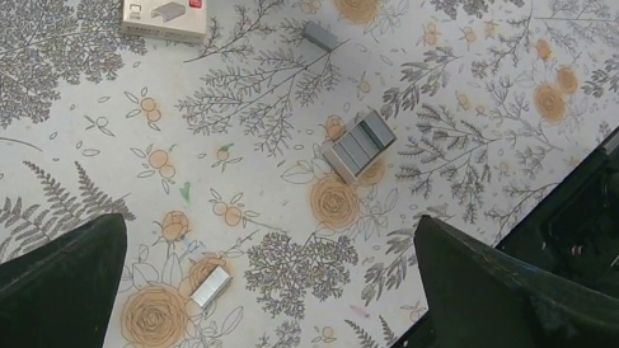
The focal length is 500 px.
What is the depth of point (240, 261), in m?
0.325
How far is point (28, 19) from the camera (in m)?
0.307
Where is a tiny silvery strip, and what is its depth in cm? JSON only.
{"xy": [219, 278], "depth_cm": 31.5}
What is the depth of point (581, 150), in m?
0.475
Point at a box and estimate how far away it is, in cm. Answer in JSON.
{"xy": [160, 12], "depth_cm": 32.5}
